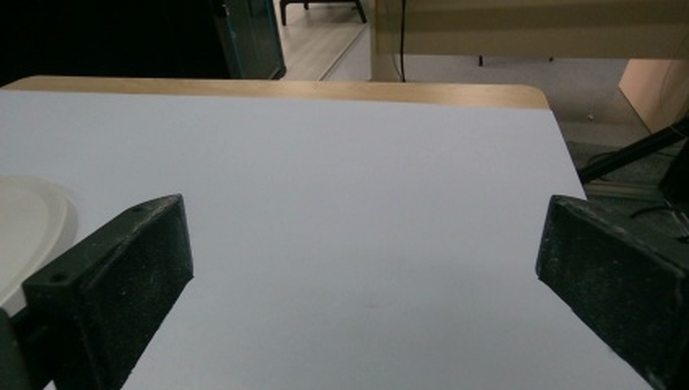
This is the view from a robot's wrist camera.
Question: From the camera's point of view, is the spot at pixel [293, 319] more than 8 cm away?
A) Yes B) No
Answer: A

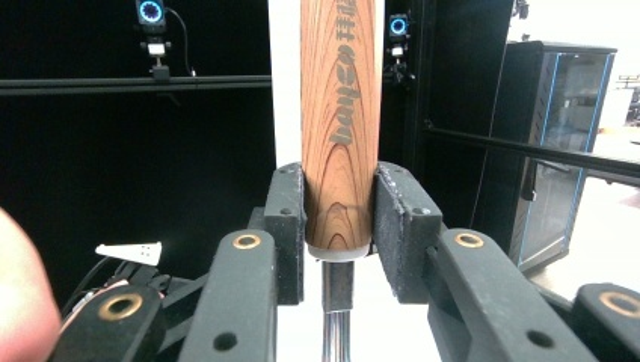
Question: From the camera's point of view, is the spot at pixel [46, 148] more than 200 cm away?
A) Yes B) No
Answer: B

